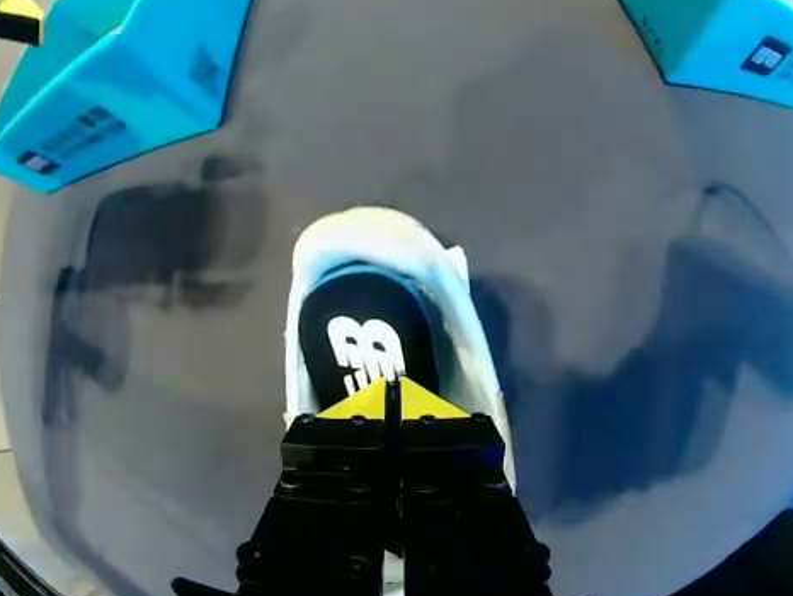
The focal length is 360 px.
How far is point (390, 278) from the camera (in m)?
0.14
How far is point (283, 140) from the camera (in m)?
0.27
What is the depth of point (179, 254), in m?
0.27
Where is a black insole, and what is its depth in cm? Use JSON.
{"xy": [365, 327], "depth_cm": 14.2}
